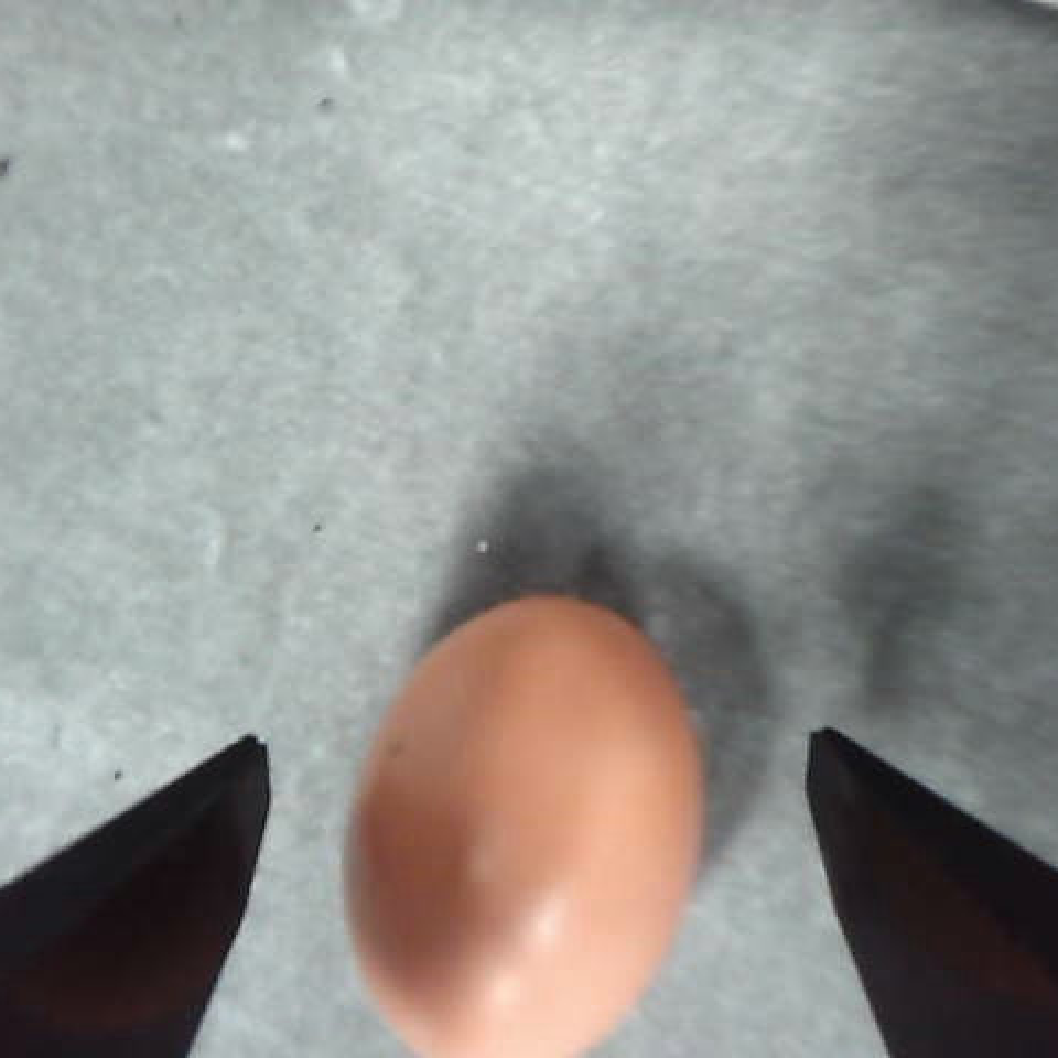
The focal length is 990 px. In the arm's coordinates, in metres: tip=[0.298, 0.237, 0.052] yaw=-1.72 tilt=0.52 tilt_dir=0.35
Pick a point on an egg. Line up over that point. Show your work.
Egg: at (525, 827)
Spot straight below the gripper: (545, 764)
Offset right in the picture ≈ 0.001 m
Offset up in the picture ≈ -0.005 m
Picture right, in the arm's axes = (cos(yaw), sin(yaw)) = (cos(-1.72), sin(-1.72)) = (-0.149, -0.989)
Picture up, in the arm's axes = (-sin(yaw), cos(yaw)) = (0.989, -0.149)
Move = offset right × picture right + offset up × picture up = 0.001 × (-0.149, -0.989) + (-0.005) × (0.989, -0.149) = (-0.005, 0.000) m
Target = tip + move = (0.298, 0.237) + (-0.005, 0.000) = (0.293, 0.237) m
Length of the move = √((-0.005)² + 0.000²) = 0.005 m
Lined up before moving (within 0.02 m)? 0.005 < 0.02, so yes
